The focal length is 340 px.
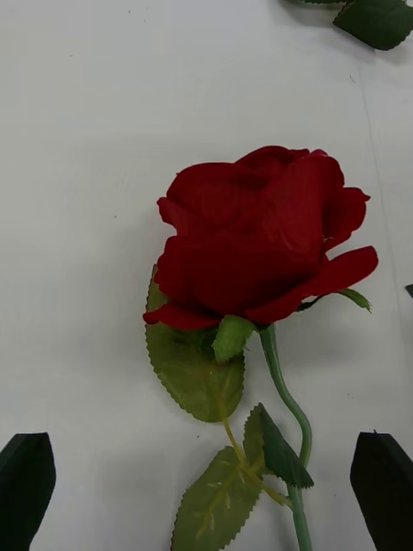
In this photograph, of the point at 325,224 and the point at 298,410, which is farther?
the point at 298,410

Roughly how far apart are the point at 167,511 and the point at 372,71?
268 millimetres

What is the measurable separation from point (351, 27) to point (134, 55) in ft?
0.431

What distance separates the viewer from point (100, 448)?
156 mm

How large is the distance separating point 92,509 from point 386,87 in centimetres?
27.9

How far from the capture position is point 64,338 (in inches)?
6.45

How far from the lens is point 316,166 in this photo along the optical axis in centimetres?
11.2

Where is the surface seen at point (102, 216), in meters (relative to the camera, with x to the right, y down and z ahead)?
(-0.053, -0.031, 0.176)

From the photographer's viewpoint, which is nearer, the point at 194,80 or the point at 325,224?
the point at 325,224

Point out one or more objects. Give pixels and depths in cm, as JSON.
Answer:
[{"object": "bloom", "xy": [258, 242], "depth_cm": 11.0}]

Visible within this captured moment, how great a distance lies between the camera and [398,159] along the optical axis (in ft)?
0.640

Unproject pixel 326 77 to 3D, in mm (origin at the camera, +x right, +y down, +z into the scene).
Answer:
(74, -120, 202)

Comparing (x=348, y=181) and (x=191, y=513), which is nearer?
(x=191, y=513)

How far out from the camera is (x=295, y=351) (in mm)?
171

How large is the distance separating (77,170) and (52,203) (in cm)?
2.3

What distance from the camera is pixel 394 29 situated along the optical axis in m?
0.193

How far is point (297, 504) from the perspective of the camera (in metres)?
0.155

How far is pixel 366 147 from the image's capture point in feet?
0.640
